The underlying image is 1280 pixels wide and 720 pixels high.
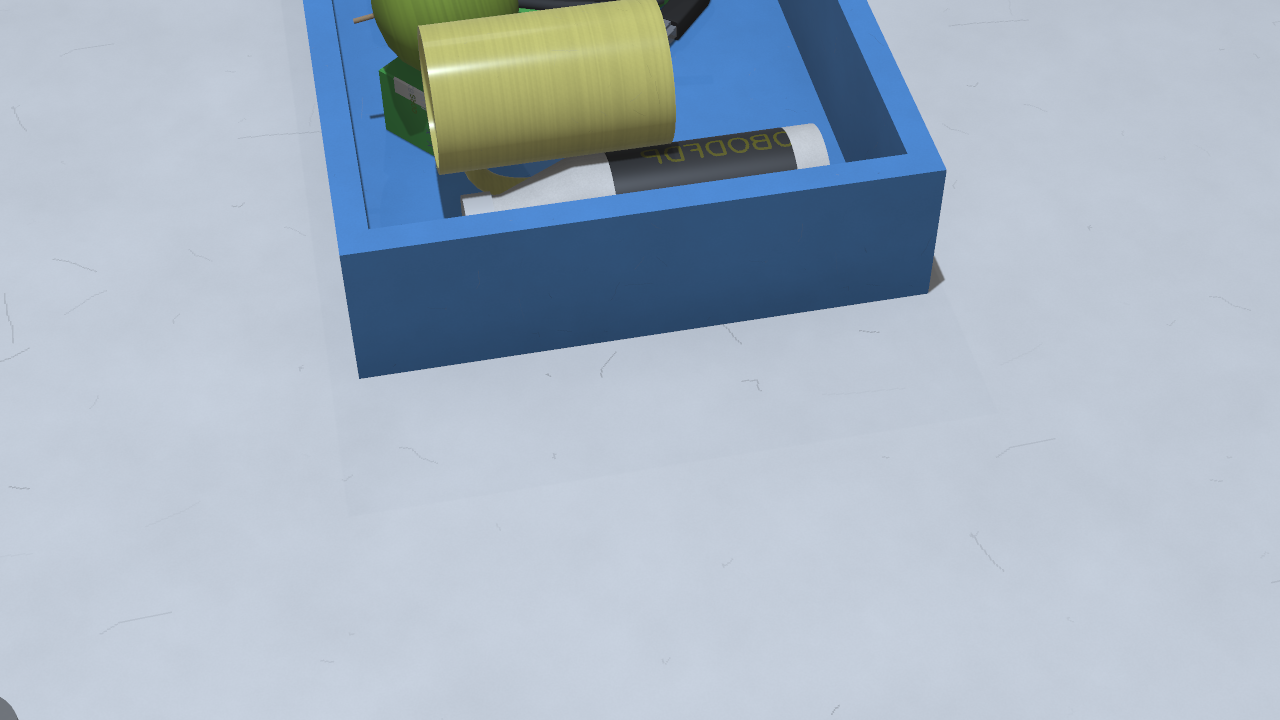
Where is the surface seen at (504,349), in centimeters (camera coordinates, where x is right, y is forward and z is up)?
(-6.0, 85.4, 0.5)

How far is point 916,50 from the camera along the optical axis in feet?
3.30

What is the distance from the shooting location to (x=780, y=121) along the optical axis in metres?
0.96

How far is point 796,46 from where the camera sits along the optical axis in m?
1.00

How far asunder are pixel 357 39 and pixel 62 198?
17.6 cm

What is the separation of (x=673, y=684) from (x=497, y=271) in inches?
7.63

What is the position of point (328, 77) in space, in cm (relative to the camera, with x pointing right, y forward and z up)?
(-14.0, 87.3, 12.7)

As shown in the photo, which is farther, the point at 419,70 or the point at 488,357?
the point at 419,70

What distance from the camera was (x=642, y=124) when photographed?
0.85 metres

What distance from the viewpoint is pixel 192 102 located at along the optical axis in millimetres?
978

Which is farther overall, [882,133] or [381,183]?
[381,183]

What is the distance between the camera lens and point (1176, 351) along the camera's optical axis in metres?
0.86

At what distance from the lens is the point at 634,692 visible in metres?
0.74

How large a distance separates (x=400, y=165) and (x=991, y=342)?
29.7 centimetres

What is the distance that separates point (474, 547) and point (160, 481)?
138 millimetres

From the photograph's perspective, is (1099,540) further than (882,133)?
No

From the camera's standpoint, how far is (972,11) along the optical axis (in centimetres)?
102.8
